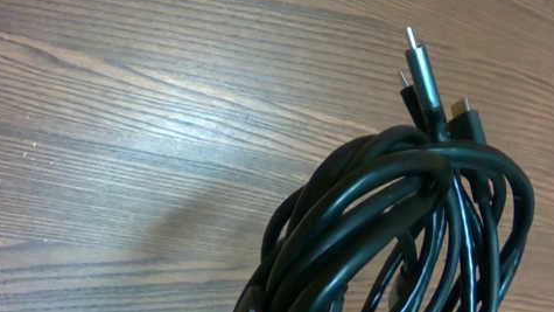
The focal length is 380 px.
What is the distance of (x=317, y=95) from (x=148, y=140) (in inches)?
6.83

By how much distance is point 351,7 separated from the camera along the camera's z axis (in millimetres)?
416

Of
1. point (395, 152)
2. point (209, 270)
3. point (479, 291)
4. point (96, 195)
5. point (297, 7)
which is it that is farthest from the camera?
point (297, 7)

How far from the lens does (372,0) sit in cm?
42.4

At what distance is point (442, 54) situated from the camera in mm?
448

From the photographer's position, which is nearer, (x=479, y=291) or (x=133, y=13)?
(x=479, y=291)

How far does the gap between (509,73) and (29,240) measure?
1.823 ft

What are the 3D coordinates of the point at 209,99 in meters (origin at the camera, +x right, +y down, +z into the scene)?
(-0.064, -0.053, 0.366)

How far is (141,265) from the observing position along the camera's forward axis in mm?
339

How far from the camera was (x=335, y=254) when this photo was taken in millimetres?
78

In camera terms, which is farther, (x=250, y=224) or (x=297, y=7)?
(x=297, y=7)

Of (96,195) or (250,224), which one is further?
(250,224)

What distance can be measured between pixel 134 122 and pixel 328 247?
0.998ft

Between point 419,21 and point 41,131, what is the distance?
40.4 cm

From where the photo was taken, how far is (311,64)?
0.398 meters

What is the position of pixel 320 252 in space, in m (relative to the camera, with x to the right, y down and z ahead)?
(0.009, 0.020, 0.078)

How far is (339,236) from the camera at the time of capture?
7.9 cm

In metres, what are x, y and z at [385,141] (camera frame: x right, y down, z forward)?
(0.028, -0.004, 0.098)

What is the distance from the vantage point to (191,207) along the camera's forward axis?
0.355 meters

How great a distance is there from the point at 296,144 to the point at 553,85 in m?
0.380

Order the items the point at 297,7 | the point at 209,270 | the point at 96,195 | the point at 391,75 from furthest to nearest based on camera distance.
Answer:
the point at 391,75, the point at 297,7, the point at 209,270, the point at 96,195

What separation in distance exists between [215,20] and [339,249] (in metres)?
0.337

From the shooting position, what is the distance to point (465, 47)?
459 mm
